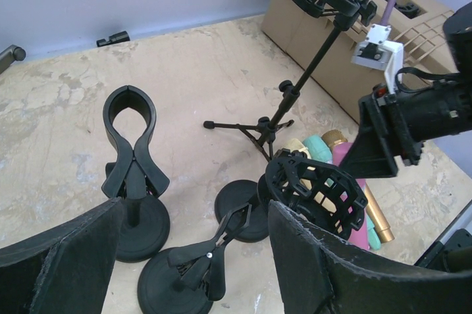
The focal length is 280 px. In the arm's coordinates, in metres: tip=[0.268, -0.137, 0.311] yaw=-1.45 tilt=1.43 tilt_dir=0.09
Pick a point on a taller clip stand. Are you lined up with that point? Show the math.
Taller clip stand: pixel (236, 193)
Spot straight below the gripper: (179, 248)
Gap right in the image: about 0.110 m
Gap up in the image: about 0.158 m
Image right, in the arm's axes = (cos(yaw), sin(yaw)) = (cos(-1.45), sin(-1.45)) = (0.121, -0.993)
Image up, in the arm's axes = (-sin(yaw), cos(yaw)) = (0.993, 0.121)
Move = gap right * image right + gap up * image up = 0.110 * (0.121, -0.993) + 0.158 * (0.993, 0.121) = (0.170, -0.090) m
Target = tip + move = (0.268, -0.137) + (0.170, -0.090) = (0.438, -0.227) m
Length of the move = sqrt(0.170^2 + (-0.090)^2) = 0.192 m
Lined up (within 0.02 m)? 0.192 >= 0.02, so no
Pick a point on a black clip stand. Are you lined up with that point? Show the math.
Black clip stand: pixel (135, 182)
Spot straight below the gripper: (179, 248)
Gap right in the image: about -0.038 m
Gap up in the image: about 0.049 m
Image right, in the arm's axes = (cos(yaw), sin(yaw)) = (cos(-1.45), sin(-1.45)) = (0.121, -0.993)
Image up, in the arm's axes = (-sin(yaw), cos(yaw)) = (0.993, 0.121)
Move = gap right * image right + gap up * image up = -0.038 * (0.121, -0.993) + 0.049 * (0.993, 0.121) = (0.044, 0.044) m
Target = tip + move = (0.268, -0.137) + (0.044, 0.044) = (0.312, -0.093) m
Length of the move = sqrt(0.044^2 + 0.044^2) = 0.062 m
Lined up (within 0.02 m)? 0.062 >= 0.02, so no
